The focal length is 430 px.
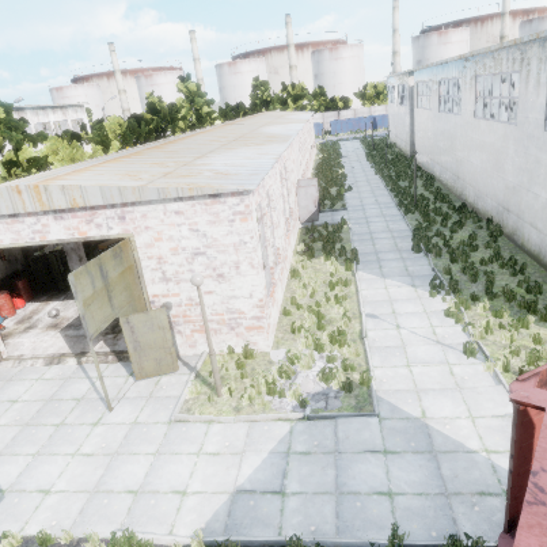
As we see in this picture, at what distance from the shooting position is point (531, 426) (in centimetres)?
643

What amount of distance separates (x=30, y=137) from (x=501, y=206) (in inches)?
1023

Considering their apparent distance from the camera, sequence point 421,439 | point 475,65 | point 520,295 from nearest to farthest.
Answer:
point 421,439, point 520,295, point 475,65

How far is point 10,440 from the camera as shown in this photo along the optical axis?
1100cm

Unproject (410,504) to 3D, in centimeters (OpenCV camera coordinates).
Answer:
(248, 414, 798)

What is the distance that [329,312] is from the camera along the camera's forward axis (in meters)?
15.1

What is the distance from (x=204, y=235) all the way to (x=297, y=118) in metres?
31.8

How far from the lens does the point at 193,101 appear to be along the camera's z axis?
5844cm

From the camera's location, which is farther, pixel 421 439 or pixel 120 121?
pixel 120 121

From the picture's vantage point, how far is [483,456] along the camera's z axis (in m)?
8.72

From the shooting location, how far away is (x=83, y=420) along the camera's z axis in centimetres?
1137

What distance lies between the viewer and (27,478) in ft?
32.0

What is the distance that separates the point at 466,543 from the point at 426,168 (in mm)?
32526

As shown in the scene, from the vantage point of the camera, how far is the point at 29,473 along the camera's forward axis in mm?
9896

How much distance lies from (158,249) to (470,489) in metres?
9.36

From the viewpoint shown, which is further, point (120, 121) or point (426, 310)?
point (120, 121)

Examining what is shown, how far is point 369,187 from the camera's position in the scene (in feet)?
107

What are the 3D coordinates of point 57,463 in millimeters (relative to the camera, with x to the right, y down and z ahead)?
(-4897, 4285, 10052)

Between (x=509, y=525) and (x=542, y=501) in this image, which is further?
(x=509, y=525)

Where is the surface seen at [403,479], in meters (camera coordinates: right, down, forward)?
(2.51, 3.93, 8.47)

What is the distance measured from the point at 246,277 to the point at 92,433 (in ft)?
18.1

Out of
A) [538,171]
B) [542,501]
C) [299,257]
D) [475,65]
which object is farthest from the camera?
[475,65]

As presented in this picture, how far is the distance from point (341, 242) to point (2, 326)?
1507 cm
